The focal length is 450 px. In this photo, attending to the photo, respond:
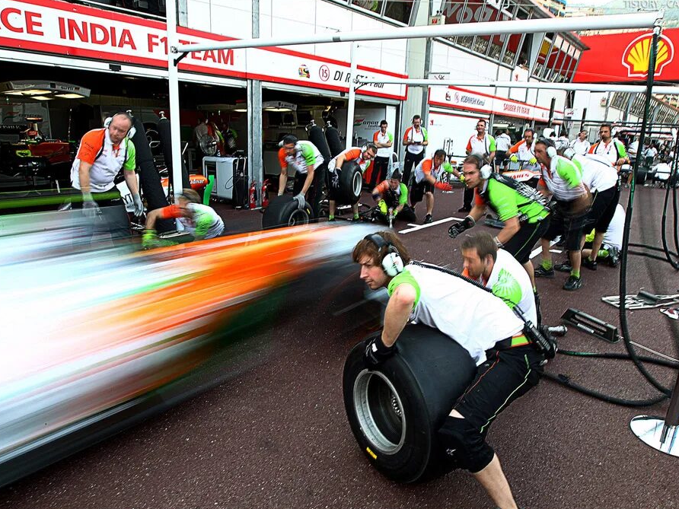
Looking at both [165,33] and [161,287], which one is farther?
[165,33]

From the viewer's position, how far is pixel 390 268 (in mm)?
2334

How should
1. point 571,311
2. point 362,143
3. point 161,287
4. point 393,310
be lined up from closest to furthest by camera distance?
1. point 393,310
2. point 161,287
3. point 571,311
4. point 362,143

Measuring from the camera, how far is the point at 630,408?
3.20 metres

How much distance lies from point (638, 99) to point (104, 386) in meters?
41.7

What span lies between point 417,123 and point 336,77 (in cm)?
265

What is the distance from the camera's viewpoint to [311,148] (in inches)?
297

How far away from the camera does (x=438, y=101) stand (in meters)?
17.3

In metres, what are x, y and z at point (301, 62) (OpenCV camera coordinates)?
(-0.96, -4.79, 11.23)

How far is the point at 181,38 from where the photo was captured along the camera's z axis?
886 cm

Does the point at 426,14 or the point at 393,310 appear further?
the point at 426,14

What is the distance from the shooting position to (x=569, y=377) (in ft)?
11.6

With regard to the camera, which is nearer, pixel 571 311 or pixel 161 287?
pixel 161 287

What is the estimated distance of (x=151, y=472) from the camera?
2400 mm

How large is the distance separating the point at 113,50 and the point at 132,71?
432 mm

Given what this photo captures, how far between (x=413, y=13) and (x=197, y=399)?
1560 centimetres

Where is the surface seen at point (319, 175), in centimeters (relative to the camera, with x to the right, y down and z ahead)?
(-36, -140, 795)

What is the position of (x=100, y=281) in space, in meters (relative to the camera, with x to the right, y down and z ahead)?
(-1.28, 0.14, 2.42)

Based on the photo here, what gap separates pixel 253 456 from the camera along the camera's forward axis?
8.33 feet

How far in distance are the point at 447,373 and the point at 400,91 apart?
14.3m

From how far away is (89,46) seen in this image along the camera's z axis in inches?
294

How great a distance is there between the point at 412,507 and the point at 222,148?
12527 millimetres

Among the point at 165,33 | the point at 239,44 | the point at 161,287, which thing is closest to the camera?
the point at 161,287
